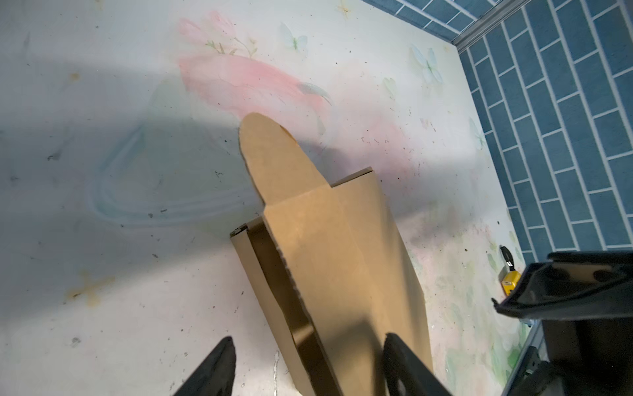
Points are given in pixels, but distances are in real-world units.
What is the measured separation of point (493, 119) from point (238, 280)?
818 mm

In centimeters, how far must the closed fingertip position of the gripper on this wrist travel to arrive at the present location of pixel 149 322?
13.3

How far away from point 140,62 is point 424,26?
0.671m

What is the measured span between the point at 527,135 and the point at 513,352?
516 mm

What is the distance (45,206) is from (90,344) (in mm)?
89

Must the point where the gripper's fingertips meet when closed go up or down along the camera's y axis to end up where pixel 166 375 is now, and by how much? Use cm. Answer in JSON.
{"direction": "down", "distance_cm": 5.6}

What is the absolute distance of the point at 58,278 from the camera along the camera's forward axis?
141 mm

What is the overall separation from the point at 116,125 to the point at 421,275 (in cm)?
39.4

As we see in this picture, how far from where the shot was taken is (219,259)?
0.193 m

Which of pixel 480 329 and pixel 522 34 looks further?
pixel 522 34

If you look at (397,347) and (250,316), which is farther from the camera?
(250,316)

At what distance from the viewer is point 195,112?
20.6 cm

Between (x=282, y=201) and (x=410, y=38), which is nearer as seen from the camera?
(x=282, y=201)

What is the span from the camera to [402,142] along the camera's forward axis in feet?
1.257

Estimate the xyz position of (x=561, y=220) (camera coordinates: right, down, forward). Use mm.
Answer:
(665, 9, 581)

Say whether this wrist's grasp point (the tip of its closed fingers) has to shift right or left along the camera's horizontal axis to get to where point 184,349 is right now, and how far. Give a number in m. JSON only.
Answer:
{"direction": "left", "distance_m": 0.093}

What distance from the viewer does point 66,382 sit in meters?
0.134

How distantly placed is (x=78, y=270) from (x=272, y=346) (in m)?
0.153

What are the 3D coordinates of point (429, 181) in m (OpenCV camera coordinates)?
(0.223, -0.058, 0.407)

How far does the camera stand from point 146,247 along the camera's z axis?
0.550 ft

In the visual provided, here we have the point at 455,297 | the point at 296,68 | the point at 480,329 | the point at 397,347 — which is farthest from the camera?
the point at 480,329

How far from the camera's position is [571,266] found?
0.507 ft

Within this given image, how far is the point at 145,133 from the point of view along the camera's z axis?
18.1 cm

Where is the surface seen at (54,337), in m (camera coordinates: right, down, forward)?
(-0.155, 0.069, 0.135)

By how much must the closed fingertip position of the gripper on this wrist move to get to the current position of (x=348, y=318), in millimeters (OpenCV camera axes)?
(17, -13, -7)

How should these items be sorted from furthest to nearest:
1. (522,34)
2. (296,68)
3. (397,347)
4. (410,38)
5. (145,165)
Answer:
(522,34)
(410,38)
(296,68)
(145,165)
(397,347)

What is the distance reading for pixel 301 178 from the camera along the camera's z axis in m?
0.097
